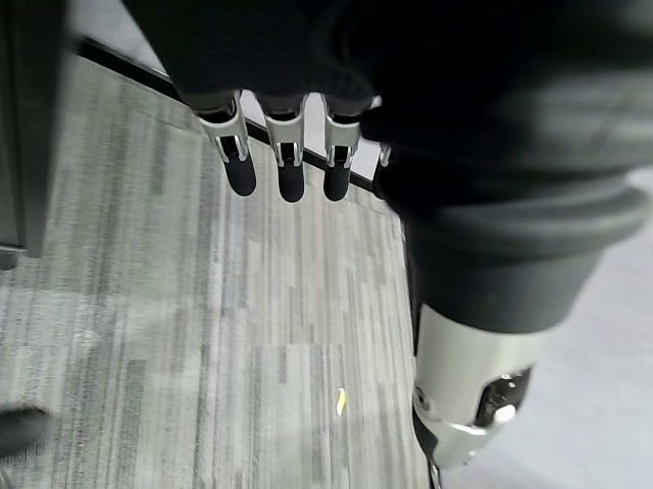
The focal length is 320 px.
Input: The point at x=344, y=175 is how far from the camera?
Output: 178 millimeters
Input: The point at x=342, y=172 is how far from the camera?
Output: 174 millimeters
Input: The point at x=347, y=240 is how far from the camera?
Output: 1035 millimeters
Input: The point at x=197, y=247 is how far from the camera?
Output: 686 millimeters
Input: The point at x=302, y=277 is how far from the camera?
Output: 873 millimeters
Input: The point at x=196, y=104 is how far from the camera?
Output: 109 millimeters
